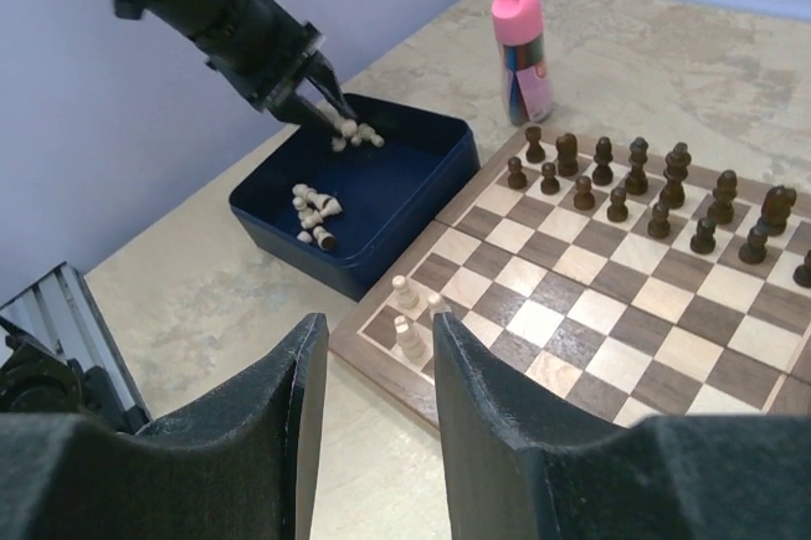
Distance between end-effector fingertips and the board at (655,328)? Answer: 26.6 cm
Moving forward 64 cm along where it's aimed, does the hand stay short of the blue tray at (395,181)? (yes/no) Answer: no
Do we move right or left to line up with the blue tray? Answer: right
